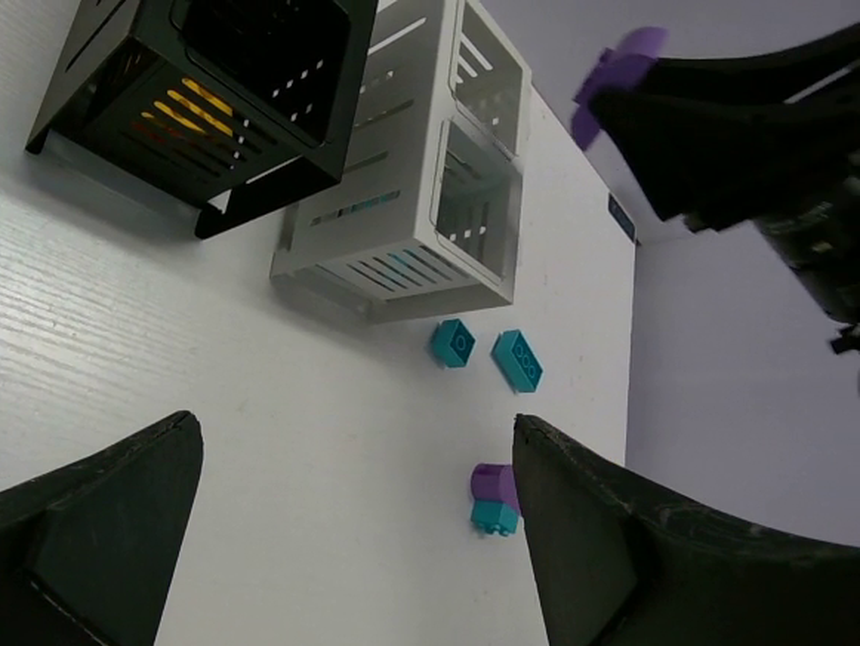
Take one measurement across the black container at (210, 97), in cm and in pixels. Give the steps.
Actual size ≈ 15.7 cm
Opposite edges: (37, 119), (353, 119)
Size in pixels = 353 − 37 = 316 px
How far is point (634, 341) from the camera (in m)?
0.958
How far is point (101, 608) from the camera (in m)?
0.096
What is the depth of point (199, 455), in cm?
15.1
